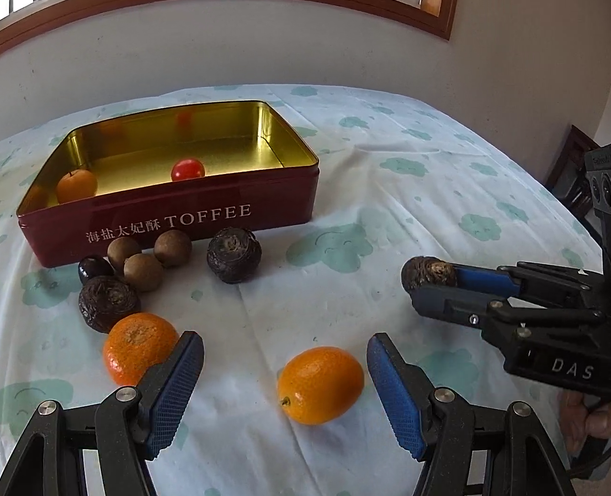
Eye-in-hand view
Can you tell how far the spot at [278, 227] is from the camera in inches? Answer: 8.8 inches
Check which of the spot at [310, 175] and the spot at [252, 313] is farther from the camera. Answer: the spot at [310, 175]
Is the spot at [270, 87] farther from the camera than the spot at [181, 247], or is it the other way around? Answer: the spot at [270, 87]
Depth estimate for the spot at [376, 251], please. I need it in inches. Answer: 8.7 inches
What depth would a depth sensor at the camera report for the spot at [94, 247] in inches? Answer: 6.6 inches
